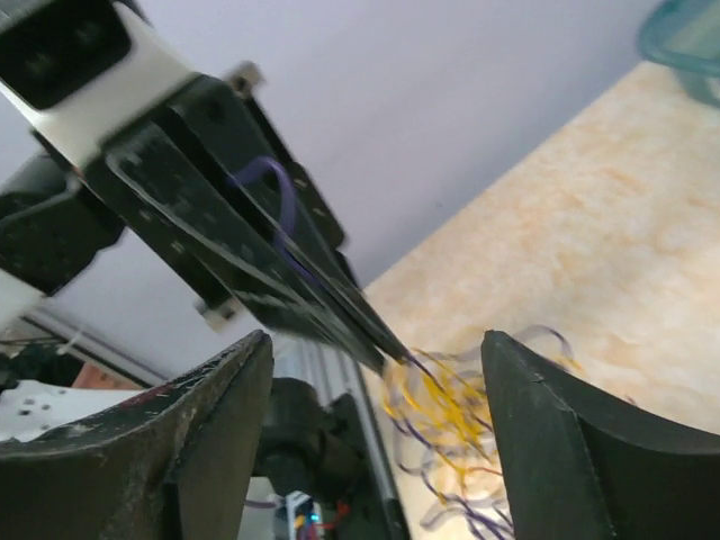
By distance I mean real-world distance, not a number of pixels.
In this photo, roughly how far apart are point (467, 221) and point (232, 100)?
0.508m

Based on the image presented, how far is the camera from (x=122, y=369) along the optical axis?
2.415ft

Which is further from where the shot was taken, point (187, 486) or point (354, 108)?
point (354, 108)

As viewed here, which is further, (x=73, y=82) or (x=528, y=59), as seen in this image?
(x=528, y=59)

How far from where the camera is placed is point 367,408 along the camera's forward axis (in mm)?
561

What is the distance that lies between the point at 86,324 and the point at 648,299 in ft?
2.318

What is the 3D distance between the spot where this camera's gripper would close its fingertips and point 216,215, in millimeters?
79

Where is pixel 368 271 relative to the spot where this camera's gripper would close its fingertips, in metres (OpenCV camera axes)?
(0.008, -0.019, 0.607)

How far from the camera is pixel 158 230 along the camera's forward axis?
19.6 centimetres

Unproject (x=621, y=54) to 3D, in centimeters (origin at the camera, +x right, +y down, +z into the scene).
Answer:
(36.8, -30.3, 65.6)

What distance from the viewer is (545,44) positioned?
0.629m

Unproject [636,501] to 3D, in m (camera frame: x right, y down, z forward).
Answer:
(0.036, 0.030, 0.059)

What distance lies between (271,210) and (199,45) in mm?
461

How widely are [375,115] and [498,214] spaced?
0.676 feet

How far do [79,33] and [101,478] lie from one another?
0.152 metres

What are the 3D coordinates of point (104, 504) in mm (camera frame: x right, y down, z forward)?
(-33, 30, 63)

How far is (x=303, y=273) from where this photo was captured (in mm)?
184

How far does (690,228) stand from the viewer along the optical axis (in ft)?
1.401

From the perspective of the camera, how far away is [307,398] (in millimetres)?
461

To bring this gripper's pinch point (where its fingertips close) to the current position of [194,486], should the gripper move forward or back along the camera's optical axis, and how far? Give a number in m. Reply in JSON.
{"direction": "back", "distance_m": 0.057}

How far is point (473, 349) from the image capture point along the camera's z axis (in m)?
0.513

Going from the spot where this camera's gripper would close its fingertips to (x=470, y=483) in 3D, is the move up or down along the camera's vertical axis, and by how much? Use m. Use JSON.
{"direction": "down", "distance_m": 0.166}

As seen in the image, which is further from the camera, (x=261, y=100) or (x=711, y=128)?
(x=261, y=100)

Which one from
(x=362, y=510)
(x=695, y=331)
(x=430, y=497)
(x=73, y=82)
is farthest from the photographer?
(x=362, y=510)

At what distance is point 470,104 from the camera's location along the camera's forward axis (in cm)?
65.1

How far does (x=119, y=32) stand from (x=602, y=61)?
677 mm

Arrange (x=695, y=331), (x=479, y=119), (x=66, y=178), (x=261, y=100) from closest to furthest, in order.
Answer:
(x=66, y=178) → (x=695, y=331) → (x=261, y=100) → (x=479, y=119)
